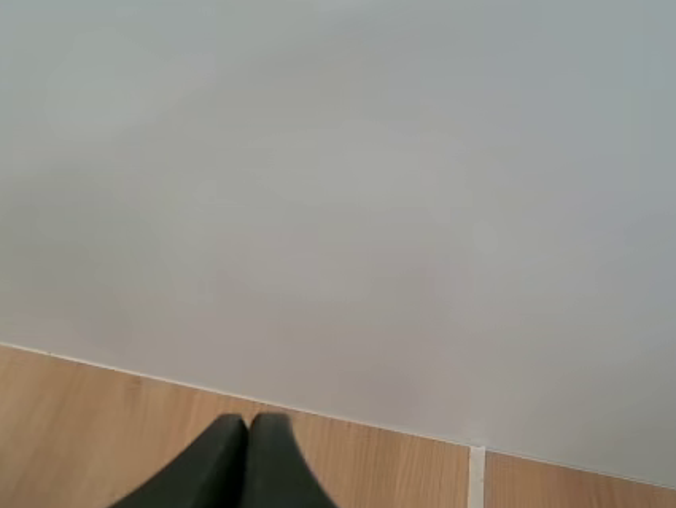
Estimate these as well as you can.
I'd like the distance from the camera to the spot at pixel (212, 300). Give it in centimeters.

39.6 cm

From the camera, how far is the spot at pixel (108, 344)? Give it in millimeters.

463 mm

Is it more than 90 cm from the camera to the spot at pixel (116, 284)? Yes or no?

No

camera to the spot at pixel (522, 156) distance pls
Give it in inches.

10.8 in

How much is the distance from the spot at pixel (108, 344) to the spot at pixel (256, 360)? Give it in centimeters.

11.9 cm

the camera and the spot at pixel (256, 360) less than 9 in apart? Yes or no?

No

